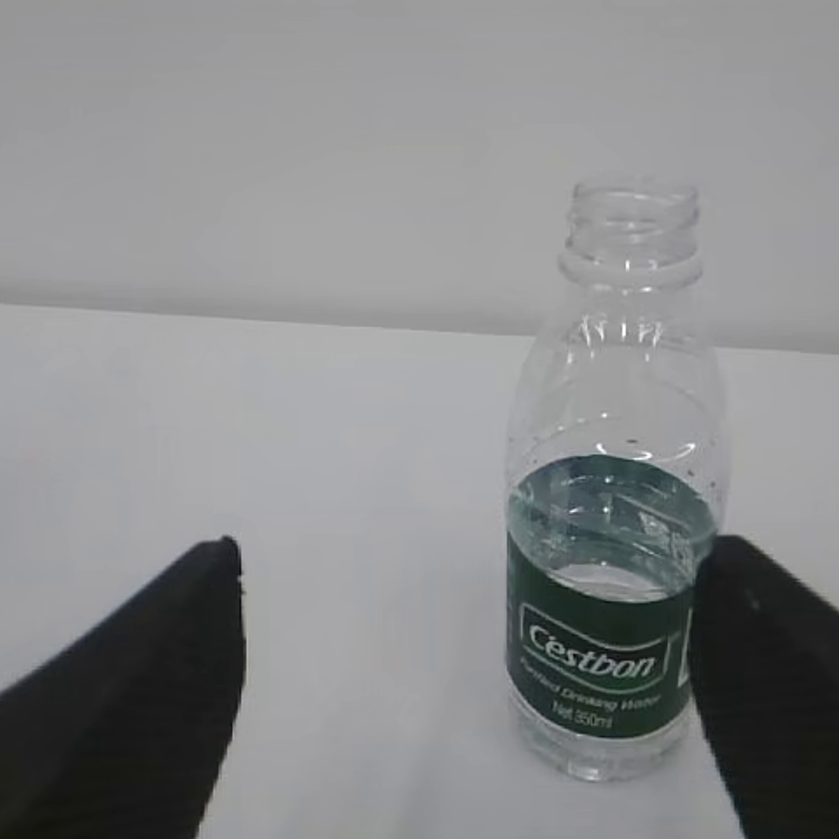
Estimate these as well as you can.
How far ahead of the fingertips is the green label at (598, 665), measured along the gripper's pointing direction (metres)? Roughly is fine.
0.08
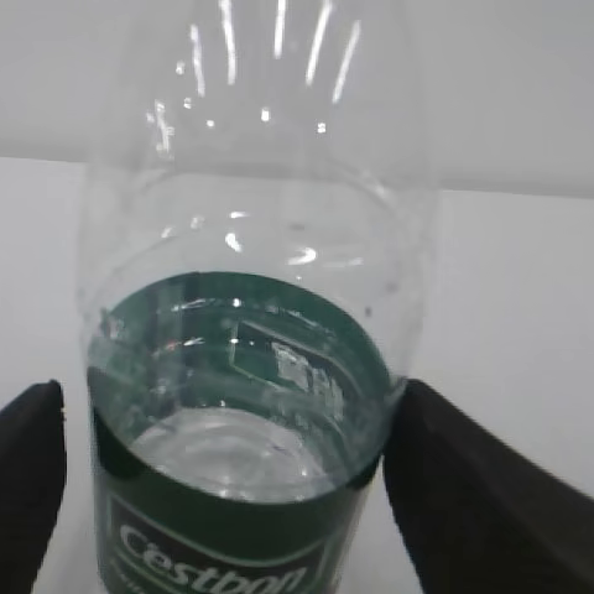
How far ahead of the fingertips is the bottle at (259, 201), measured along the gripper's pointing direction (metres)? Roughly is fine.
0.23
